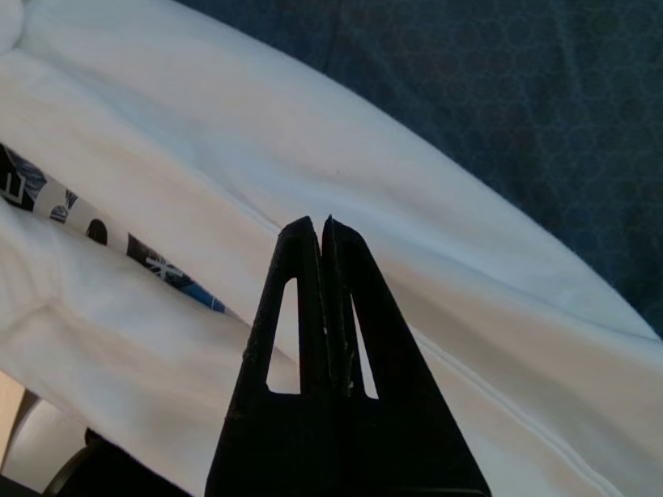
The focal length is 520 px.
As far as I can tell, point (187,380) is 19.2cm from the camera.
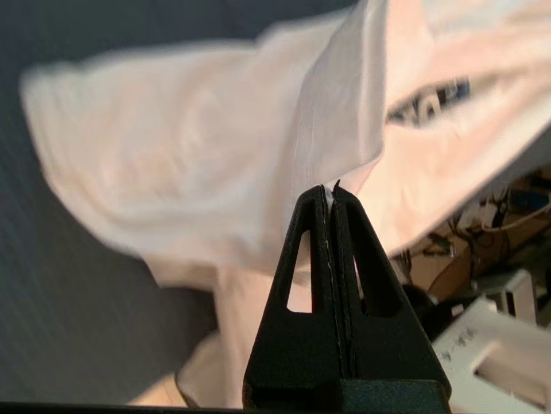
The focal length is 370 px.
As far as I can tell, point (146,312) is 21.1cm from the camera.
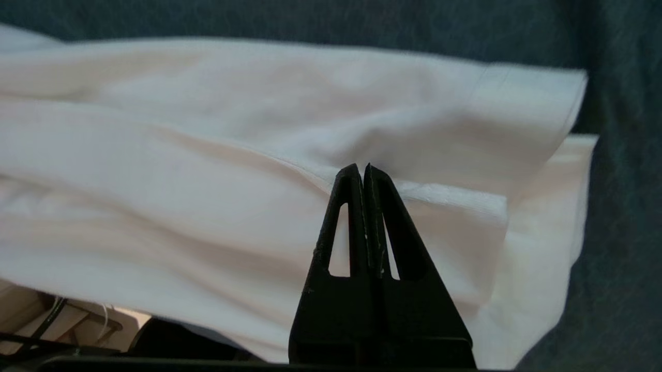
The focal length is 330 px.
As far as I can tell, point (325,91) is 12.1cm from the camera.
